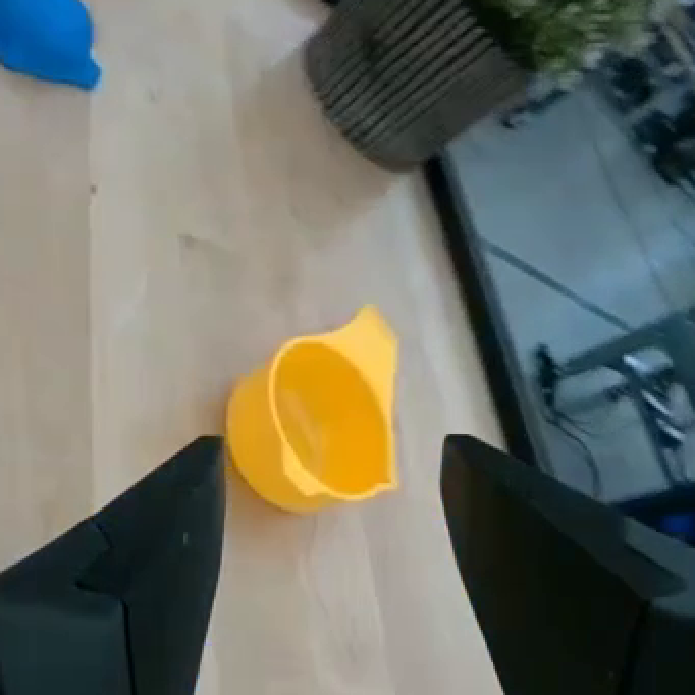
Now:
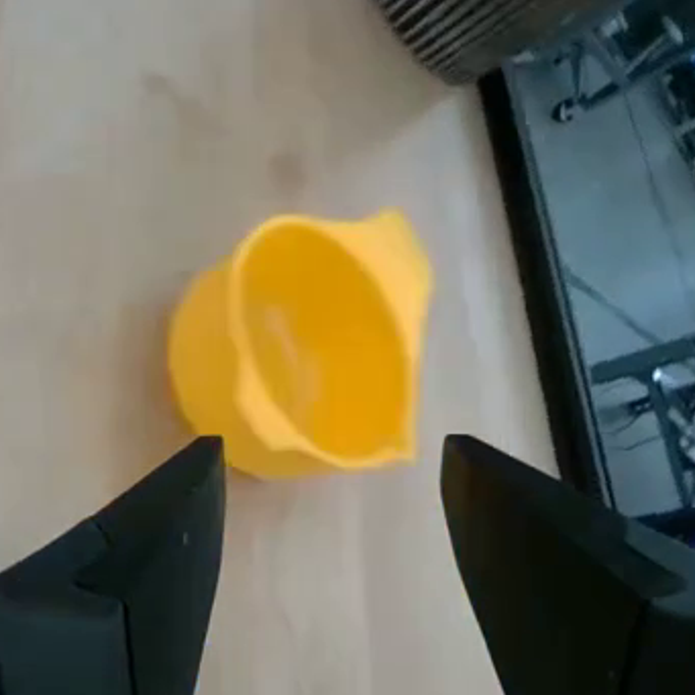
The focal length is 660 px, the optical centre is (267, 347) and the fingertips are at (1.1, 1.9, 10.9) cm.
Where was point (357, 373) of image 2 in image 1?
[353, 433]
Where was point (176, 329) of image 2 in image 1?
[230, 418]
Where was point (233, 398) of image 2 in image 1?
[279, 466]
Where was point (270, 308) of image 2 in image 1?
[290, 399]
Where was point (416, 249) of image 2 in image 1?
[386, 333]
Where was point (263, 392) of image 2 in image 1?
[295, 458]
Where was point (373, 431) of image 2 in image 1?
[368, 472]
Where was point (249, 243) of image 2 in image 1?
[277, 360]
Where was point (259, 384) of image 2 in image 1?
[292, 453]
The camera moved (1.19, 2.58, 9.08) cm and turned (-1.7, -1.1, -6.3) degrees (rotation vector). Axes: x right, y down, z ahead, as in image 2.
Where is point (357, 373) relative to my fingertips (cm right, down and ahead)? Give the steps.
Match in image 1: (353, 433)
Lens distortion: small
Without the rotation = (353, 433) rotated by (1.7, 1.1, 6.3) degrees = (357, 423)
Disparity in y = 423 − 373 = 50 px
Pixels from centre = 423 − 347 = 76 px
Depth = (focal length × move down − pixels from centre × move ahead) ÷ disparity = (660 × 2.58 − 76 × 9.08) ÷ 50 = (1702.8 − 690.08) ÷ 50 = 1012.72 ÷ 50 = 20.3 cm
Right of the camera = (x − centre x) × depth ÷ focal length = (357 − 267) × 20.3 ÷ 660 = 2.8 cm
Down from the camera = (y − centre y) × depth ÷ focal length = (373 − 347) × 20.3 ÷ 660 = 0.8 cm
Offset = (right, down, depth) − fingertips = (2.8, 0.8, 20.3) − (1.1, 1.9, 10.9) = (1.7, -1.1, 9.4) cm
Would the fingertips close on that exact spot? no
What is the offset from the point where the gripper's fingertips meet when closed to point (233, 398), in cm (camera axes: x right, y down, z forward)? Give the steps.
Match in image 1: (279, 466)
Lens distortion: small
Without the rotation = (279, 466) rotated by (1.7, 1.1, 6.3) degrees = (280, 447)
Disparity in y = 447 − 398 = 49 px
Pixels from centre = 447 − 347 = 100 px
Depth = (focal length × move down − pixels from centre × move ahead) ÷ disparity = (660 × 2.58 − 100 × 9.08) ÷ 49 = (1702.8 − 908) ÷ 49 = 794.8 ÷ 49 = 16.2 cm
Right of the camera = (x − centre x) × depth ÷ focal length = (233 − 267) × 16.2 ÷ 660 = -0.8 cm
Down from the camera = (y − centre y) × depth ÷ focal length = (398 − 347) × 16.2 ÷ 660 = 1.3 cm
Offset = (right, down, depth) − fingertips = (-0.8, 1.3, 16.2) − (1.1, 1.9, 10.9) = (-1.9, -0.6, 5.3) cm
Would the fingertips close on that exact spot? no
